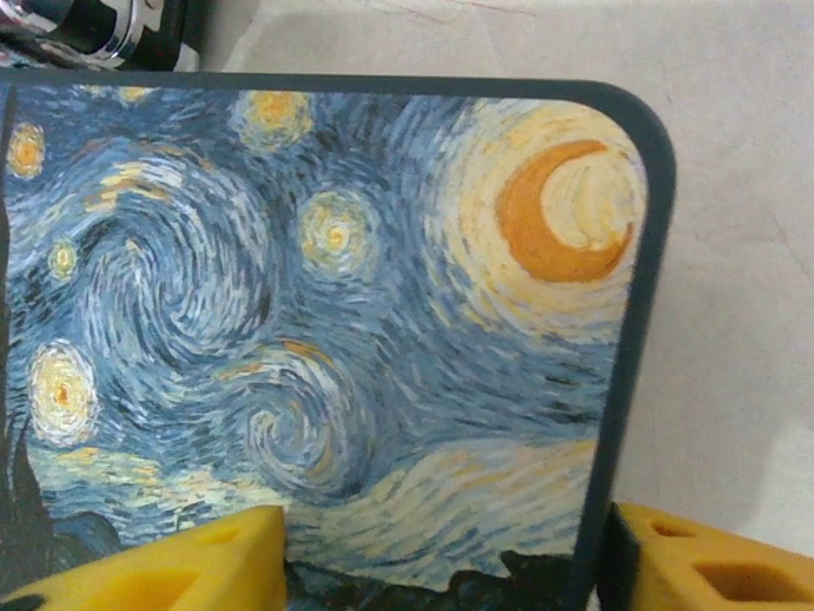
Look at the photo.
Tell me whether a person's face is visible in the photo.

No, there's no face in view.

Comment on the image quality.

The picture is evenly lit and fairly clear, though a little grainy and soft.

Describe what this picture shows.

A flat, dark-edged item with rounded corners, printed with a swirling night-sky painting like Van Gogh's The Starry Night, lies on a pale surface, with yellow gripper fingers at the bottom and a shiny metallic and black object at the top left.

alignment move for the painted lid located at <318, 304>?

Roughly 21 mm left and 38 mm up.

